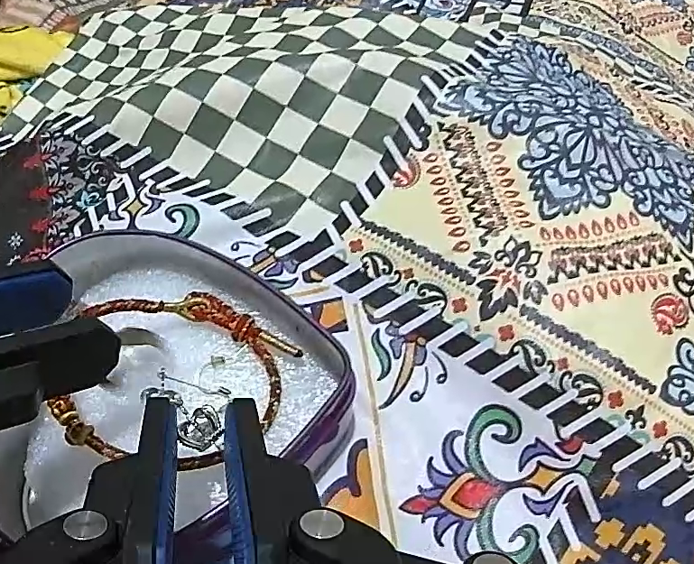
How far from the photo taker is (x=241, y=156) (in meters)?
0.211

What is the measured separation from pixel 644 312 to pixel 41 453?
0.182 m

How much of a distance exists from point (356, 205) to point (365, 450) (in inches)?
3.34

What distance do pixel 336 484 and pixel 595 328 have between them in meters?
0.089

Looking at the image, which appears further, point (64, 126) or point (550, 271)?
point (64, 126)

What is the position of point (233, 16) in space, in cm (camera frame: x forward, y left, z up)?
(27.8, 5.5, 14.6)

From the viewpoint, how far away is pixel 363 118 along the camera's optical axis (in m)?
0.206

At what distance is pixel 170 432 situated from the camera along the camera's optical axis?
0.101 m

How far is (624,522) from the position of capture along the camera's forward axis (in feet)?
0.458

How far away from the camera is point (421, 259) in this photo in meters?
0.181

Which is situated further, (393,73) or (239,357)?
(393,73)

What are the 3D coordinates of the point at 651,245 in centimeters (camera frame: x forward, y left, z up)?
(17.1, -10.7, 1.2)

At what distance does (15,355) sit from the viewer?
0.098 meters

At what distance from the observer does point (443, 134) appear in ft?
0.656

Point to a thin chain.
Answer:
(199,426)

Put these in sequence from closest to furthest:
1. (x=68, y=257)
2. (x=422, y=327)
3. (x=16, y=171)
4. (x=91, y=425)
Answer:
1. (x=91, y=425)
2. (x=68, y=257)
3. (x=422, y=327)
4. (x=16, y=171)

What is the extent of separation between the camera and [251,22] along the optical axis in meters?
0.274

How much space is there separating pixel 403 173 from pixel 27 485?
15.9cm
